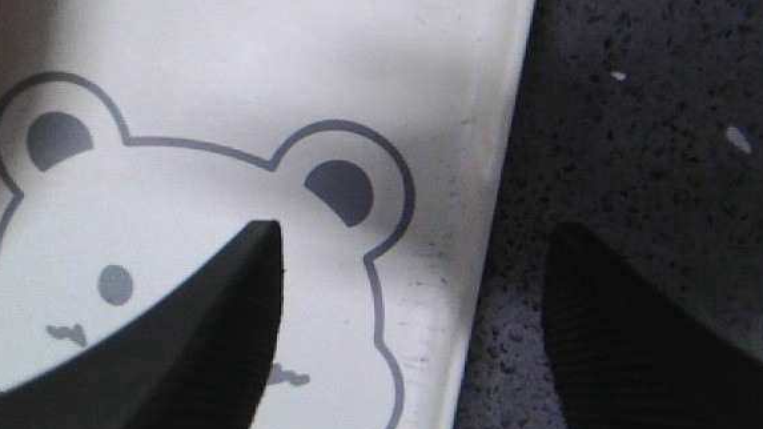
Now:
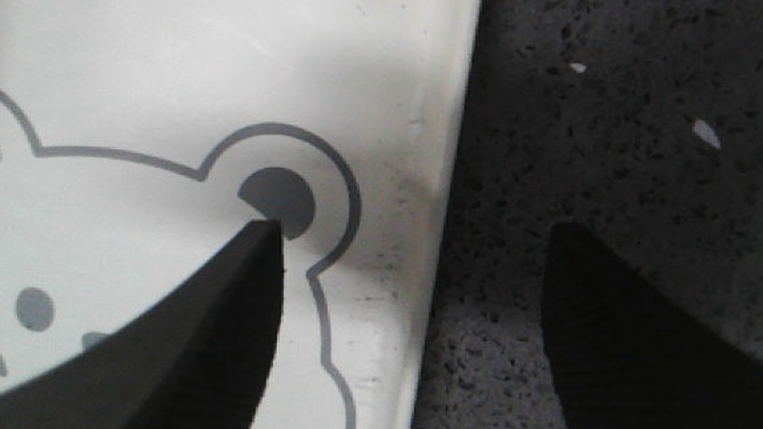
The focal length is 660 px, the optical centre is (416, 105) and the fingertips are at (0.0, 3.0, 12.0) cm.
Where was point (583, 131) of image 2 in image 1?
[623, 134]
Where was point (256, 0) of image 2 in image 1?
[327, 10]
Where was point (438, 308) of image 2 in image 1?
[484, 295]
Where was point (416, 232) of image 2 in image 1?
[466, 223]
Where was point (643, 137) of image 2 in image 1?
[679, 141]
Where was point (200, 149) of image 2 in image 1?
[272, 142]
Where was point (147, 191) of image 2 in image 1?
[222, 179]
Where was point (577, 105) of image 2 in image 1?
[617, 111]
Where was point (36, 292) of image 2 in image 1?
[117, 269]
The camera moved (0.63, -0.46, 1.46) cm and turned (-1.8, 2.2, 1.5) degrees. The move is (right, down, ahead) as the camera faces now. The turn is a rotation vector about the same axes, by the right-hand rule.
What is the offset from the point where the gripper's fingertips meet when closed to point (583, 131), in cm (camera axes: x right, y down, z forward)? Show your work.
In image 1: (623, 134)
Lens distortion: small
With the camera's turn undone = (623, 134) rotated by (1.8, -2.2, -1.5) degrees = (596, 108)
Disparity in y = 108 - 131 = -23 px
Pixels from centre = 108 - 105 = 3 px
Depth = (focal length * move down - pixels from centre * move ahead) / disparity = (660 * (-0.46) - 3 * 1.46) / (-23) = (-303.6 - 4.38) / (-23) = -307.98 / (-23) = 13.4 cm
Right of the camera = (x - centre x) * depth / focal length = (583 - 416) * 13.4 / 660 = 3.4 cm
Down from the camera = (y - centre y) * depth / focal length = (131 - 105) * 13.4 / 660 = 0.5 cm
Offset = (right, down, depth) - fingertips = (3.4, 0.5, 13.4) - (0.0, 3.0, 12.0) = (3.4, -2.5, 1.4) cm
Between the fingers? no
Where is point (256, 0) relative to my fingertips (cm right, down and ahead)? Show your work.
In image 1: (327, 10)
Lens distortion: small
With the camera's turn undone = (327, 10) rotated by (1.8, -2.2, -1.5) degrees = (298, -9)
Disparity in x = 298 - 256 = 42 px
Pixels from centre = 298 - 416 = -118 px
Depth = (focal length * move right - pixels from centre * move ahead) / disparity = (660 * 0.63 - (-118) * 1.46) / 42 = (415.8 - (-172.28)) / 42 = 588.08 / 42 = 14.0 cm
Right of the camera = (x - centre x) * depth / focal length = (256 - 416) * 14.0 / 660 = -3.4 cm
Down from the camera = (y - centre y) * depth / focal length = (0 - 105) * 14.0 / 660 = -2.2 cm
Offset = (right, down, depth) - fingertips = (-3.4, -2.2, 14.0) - (0.0, 3.0, 12.0) = (-3.4, -5.2, 2.0) cm
Between the fingers? no
